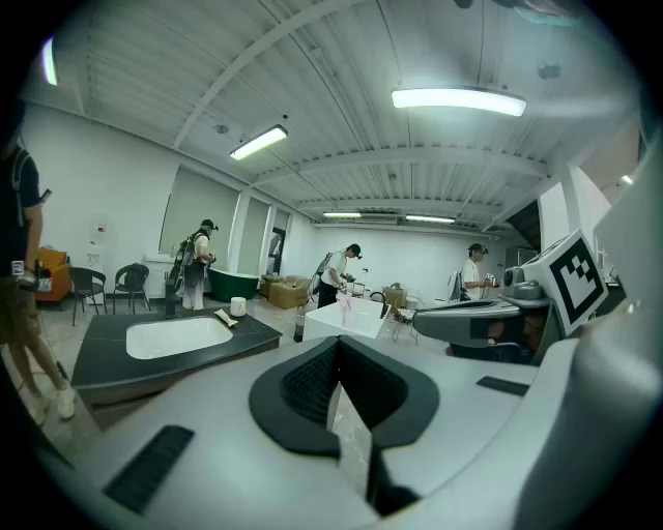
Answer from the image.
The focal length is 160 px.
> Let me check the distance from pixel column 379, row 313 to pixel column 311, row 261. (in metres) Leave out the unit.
4.15
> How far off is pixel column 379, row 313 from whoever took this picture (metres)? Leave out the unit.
2.01
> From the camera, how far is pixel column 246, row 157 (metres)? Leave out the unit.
2.52
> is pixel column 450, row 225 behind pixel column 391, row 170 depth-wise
yes
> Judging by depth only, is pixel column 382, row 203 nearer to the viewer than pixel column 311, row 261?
yes
